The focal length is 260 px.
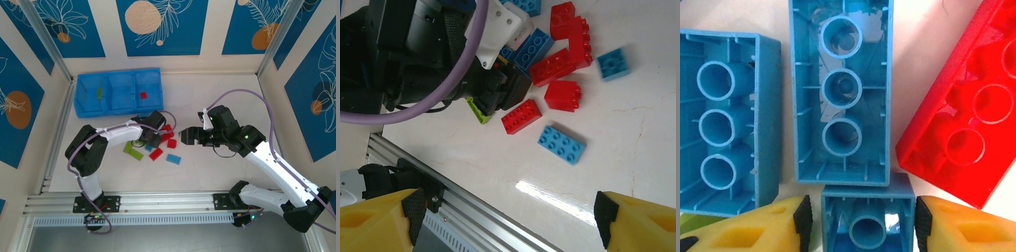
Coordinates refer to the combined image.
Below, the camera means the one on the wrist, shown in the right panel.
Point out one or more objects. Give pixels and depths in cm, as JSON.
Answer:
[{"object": "white table", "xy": [928, 36], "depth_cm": 9.4}, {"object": "small light-blue hard-plastic lego brick", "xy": [867, 230], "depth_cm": 9.6}]

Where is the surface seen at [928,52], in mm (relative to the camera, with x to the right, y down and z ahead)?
(31, -28, 95)

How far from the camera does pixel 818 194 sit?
11.2 cm

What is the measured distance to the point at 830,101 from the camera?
0.268 ft

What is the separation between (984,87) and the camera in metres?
0.074

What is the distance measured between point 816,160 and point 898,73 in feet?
0.151

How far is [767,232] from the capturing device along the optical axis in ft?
0.224

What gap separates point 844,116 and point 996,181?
0.177 ft

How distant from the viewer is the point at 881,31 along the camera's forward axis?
0.088 meters

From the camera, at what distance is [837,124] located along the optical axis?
0.309ft

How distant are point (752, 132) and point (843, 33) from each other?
5.2cm

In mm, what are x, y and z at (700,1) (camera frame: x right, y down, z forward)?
(-58, -50, 100)

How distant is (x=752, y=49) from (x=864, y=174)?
6.2 centimetres

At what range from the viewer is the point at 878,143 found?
9.4cm

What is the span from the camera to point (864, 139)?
0.094 metres
